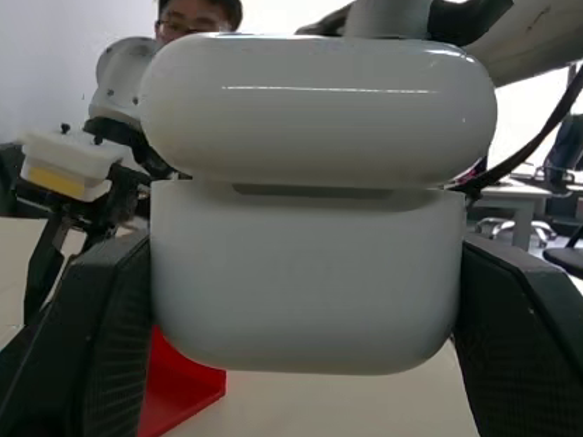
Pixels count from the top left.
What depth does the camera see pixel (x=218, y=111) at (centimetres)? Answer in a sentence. The camera sees pixel (x=218, y=111) at a depth of 7.5 centimetres.
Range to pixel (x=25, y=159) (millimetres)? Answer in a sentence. The range from the camera to pixel (x=25, y=159) is 275 millimetres.
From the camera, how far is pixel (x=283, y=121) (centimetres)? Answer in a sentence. In this image, the depth of pixel (x=283, y=121) is roughly 7.5 centimetres.
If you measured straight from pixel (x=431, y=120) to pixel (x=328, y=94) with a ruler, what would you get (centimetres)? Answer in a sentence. The direct distance between pixel (x=431, y=120) and pixel (x=328, y=94) works out to 1.4 centimetres.
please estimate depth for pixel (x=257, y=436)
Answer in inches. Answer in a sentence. The distance between the lens and pixel (x=257, y=436) is 13.0 inches.
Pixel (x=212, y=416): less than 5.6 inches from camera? No.
